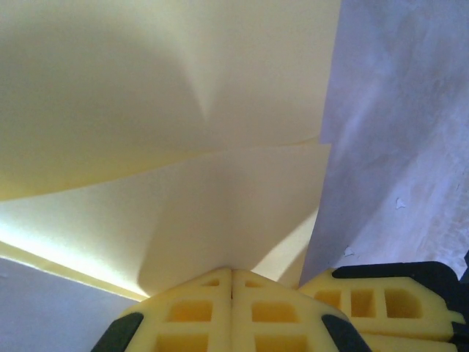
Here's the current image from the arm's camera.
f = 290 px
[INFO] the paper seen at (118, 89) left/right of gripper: left
